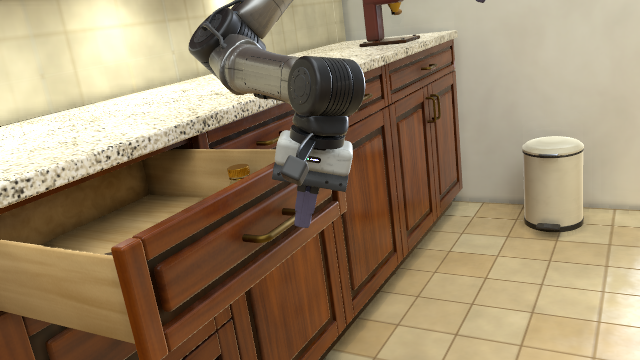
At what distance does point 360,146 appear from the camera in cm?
184.1

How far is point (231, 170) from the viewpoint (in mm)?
1007

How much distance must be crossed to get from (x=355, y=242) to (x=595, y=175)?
1.419m

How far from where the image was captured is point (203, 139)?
1.175m

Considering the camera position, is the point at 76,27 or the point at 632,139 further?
the point at 632,139

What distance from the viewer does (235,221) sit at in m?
0.753

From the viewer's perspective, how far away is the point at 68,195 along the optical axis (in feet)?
3.489

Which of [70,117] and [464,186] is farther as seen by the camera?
[464,186]

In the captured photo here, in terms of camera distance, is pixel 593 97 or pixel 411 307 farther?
pixel 593 97

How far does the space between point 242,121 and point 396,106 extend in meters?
0.928

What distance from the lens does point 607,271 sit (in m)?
2.076

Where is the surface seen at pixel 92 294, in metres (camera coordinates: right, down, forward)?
(-0.271, 0.137, 0.673)

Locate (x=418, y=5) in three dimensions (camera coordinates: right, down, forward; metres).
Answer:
(0.481, -0.853, 2.756)

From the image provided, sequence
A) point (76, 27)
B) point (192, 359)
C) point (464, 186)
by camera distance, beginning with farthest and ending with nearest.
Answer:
1. point (464, 186)
2. point (76, 27)
3. point (192, 359)

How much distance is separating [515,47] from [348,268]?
144.6cm

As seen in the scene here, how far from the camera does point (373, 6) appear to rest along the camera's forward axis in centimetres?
234.9

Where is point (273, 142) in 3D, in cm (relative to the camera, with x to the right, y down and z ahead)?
(-11.0, -8.9, 133.2)

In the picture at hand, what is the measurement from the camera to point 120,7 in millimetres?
1711

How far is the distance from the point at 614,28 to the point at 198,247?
2.314 metres

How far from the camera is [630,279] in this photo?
2.002m

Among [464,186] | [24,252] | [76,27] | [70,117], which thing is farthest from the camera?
[464,186]

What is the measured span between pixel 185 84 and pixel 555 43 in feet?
5.465

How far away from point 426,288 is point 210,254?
1554mm
